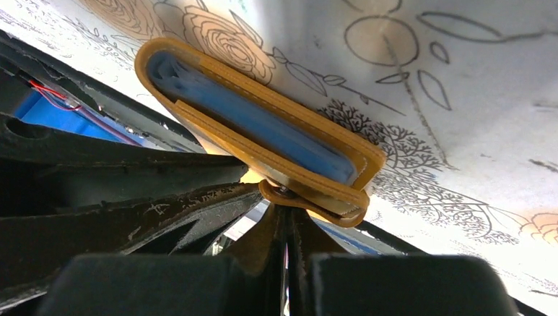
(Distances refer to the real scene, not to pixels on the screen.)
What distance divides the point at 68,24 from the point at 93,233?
9.8 centimetres

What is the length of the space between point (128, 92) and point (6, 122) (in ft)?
0.38

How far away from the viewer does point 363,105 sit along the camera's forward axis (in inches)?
2.75

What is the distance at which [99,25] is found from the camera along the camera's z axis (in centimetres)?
11.2

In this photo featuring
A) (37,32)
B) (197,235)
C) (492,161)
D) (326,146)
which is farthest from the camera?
(37,32)

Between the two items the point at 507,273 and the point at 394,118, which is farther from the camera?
the point at 507,273

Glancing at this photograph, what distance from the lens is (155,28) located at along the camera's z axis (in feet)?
0.30

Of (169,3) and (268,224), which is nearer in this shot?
(169,3)

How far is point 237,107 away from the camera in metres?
0.09

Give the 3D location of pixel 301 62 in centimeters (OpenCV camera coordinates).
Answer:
(0.5, -2.1, 6.8)

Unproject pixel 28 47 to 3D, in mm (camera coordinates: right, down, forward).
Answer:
(-197, -87, 251)

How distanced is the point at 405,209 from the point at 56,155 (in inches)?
4.67

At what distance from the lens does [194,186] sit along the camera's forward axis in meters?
0.13

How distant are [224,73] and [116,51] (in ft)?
0.24

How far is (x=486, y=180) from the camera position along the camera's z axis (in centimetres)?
7.1

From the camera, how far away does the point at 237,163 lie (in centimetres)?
13.8

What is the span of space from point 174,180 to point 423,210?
0.307 ft

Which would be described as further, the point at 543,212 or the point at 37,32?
the point at 37,32

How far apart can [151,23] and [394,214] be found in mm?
118

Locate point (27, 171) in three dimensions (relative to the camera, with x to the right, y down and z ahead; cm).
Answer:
(-6.6, 0.4, 8.3)

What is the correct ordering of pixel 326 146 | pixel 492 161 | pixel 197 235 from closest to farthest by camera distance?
pixel 492 161 < pixel 326 146 < pixel 197 235

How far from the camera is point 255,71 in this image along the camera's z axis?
82mm

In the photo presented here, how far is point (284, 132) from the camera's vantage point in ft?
0.28
